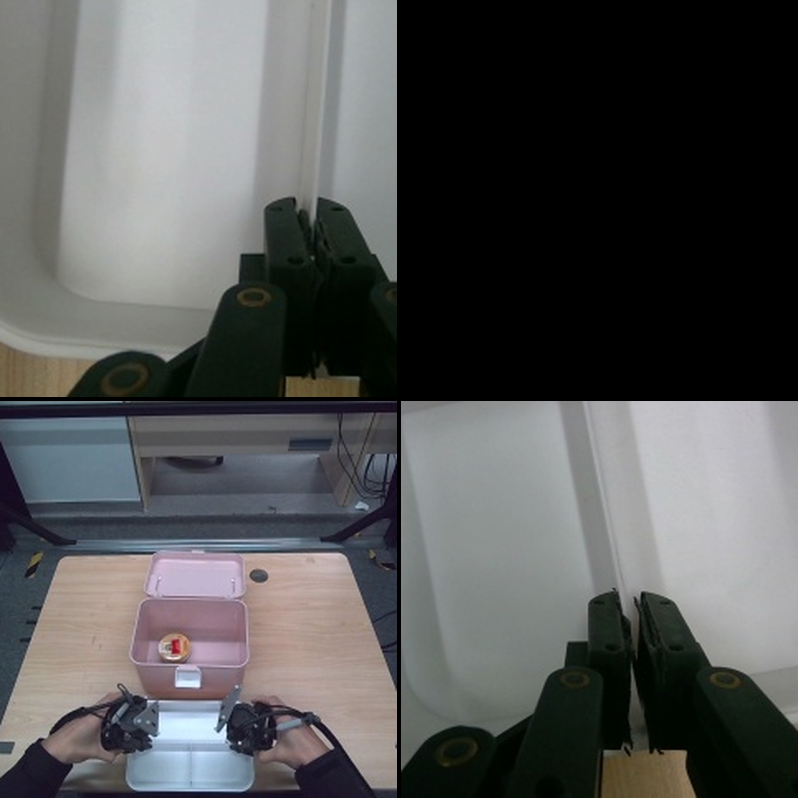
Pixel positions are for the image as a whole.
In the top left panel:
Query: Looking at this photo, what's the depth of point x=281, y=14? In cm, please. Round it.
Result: Approximately 13 centimeters.
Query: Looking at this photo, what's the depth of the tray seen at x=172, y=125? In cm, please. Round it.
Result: Approximately 13 centimeters.
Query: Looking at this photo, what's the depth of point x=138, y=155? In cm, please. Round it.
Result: Approximately 13 centimeters.
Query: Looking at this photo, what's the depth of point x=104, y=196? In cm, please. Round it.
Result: Approximately 13 centimeters.
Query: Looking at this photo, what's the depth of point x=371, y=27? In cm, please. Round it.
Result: Approximately 13 centimeters.
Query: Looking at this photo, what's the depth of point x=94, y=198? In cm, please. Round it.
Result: Approximately 13 centimeters.
